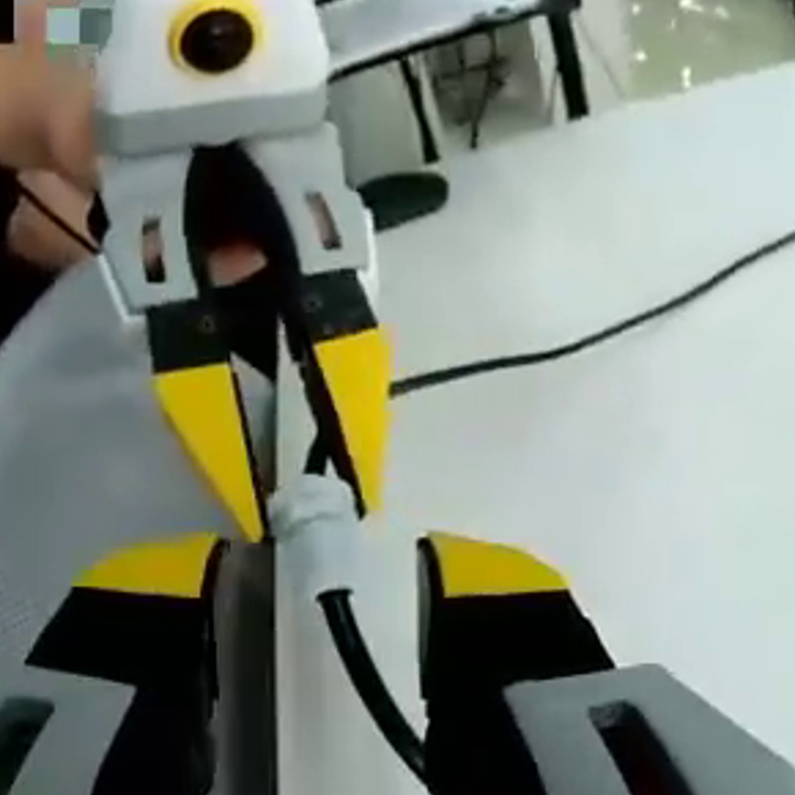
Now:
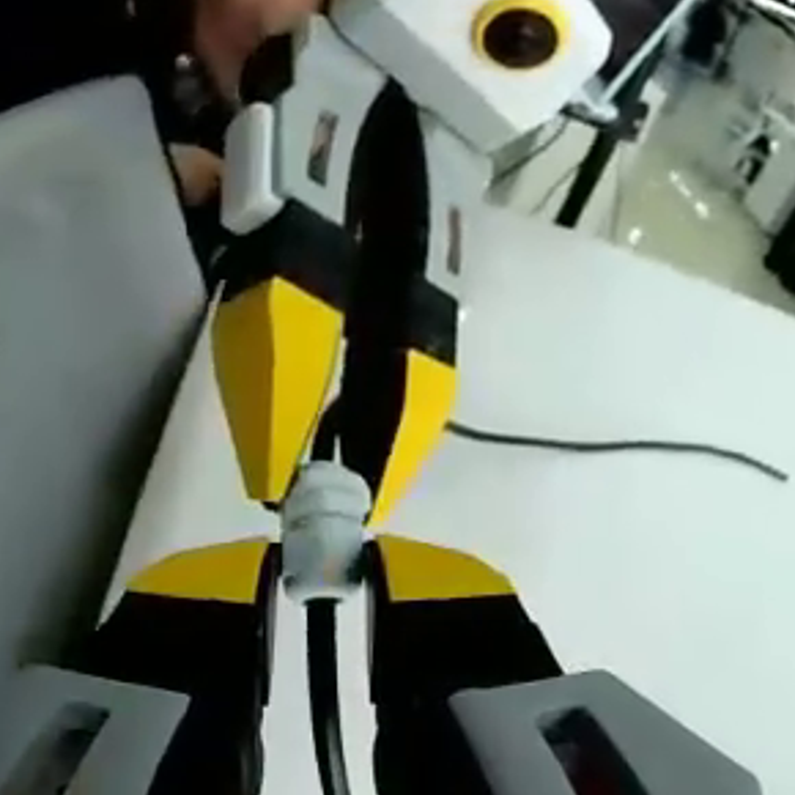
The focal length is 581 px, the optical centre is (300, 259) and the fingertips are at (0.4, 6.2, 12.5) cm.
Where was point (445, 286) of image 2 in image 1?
[329, 266]
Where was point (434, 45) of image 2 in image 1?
[173, 101]
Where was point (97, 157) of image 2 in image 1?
[96, 326]
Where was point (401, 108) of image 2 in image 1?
[223, 155]
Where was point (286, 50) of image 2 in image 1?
[100, 199]
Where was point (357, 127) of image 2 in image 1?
[180, 207]
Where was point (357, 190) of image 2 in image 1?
[201, 256]
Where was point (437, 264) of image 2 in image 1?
[312, 254]
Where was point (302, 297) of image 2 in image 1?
[187, 374]
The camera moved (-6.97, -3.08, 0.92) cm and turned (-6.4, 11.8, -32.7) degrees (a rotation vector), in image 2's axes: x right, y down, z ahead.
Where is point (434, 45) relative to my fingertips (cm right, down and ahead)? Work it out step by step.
Same point in image 1: (173, 101)
Lens distortion: significant, but it mostly cancels in the depth
Corrected for the turn = (173, 101) rotated by (6.4, -11.8, 32.7) degrees = (177, -62)
Parallax in x = 177 − 434 = -257 px
Pixels from centre = 177 − 300 = -123 px
Depth = (focal length × move right − pixels from centre × move ahead) / parallax = (581 × (-6.97) − (-123) × 0.92) / (-257) = (-4049.57 − (-113.16)) / (-257) = -3936.41 / (-257) = 15.3 cm
Right of the camera ≈ 3.8 cm
Down from the camera ≈ -6.0 cm
From the fingertips = (right, down, depth) − fingertips = (3.8, -6.0, 15.3) − (0.4, 6.2, 12.5) = (3.4, -12.2, 2.8) cm
Would closing now pinch that exact spot? no
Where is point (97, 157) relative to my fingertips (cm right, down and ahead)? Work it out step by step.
Same point in image 1: (96, 326)
Lens distortion: small
Corrected for the turn = (96, 326) rotated by (6.4, -11.8, 32.7) degrees = (-32, 98)
Parallax in x = -32 − 97 = -129 px
Pixels from centre = -32 − 300 = -332 px
Depth = (focal length × move right − pixels from centre × move ahead) / parallax = (581 × (-6.97) − (-332) × 0.92) / (-129) = (-4049.57 − (-305.44)) / (-129) = -3744.13 / (-129) = 29.0 cm
Right of the camera ≈ -10.7 cm
Down from the camera ≈ -5.4 cm
From the fingertips = (right, down, depth) − fingertips = (-10.7, -5.4, 29.0) − (0.4, 6.2, 12.5) = (-11.1, -11.6, 16.5) cm
Would closing now pinch that exact spot? no
